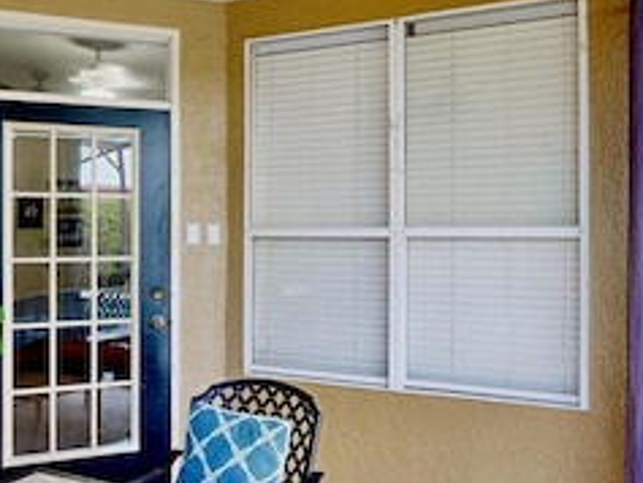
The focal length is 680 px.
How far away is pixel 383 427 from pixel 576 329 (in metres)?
1.04

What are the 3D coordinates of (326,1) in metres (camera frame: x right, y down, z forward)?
(0.05, -1.19, 3.36)

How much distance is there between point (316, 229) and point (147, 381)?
1.17m

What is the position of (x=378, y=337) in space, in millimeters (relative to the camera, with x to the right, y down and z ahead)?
(299, 458, 3289)

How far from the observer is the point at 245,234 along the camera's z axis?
3.65 metres

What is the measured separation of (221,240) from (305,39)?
1.13 m

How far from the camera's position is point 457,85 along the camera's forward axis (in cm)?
303

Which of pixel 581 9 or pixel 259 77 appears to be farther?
pixel 259 77

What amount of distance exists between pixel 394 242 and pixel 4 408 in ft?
6.73

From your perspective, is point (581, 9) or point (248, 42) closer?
point (581, 9)

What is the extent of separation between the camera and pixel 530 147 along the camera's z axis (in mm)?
2867

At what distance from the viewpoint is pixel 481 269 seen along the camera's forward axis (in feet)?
9.84

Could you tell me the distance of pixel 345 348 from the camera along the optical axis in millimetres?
3392

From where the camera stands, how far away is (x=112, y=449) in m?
3.67

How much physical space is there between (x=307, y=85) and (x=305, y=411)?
1736 millimetres

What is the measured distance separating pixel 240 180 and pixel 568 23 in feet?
5.96

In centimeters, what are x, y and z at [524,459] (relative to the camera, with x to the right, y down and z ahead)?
(89, 93, 287)

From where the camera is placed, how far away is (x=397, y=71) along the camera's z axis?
10.4 ft

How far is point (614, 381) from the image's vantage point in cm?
267

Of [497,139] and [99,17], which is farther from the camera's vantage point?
[99,17]

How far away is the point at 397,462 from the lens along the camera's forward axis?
3212 millimetres
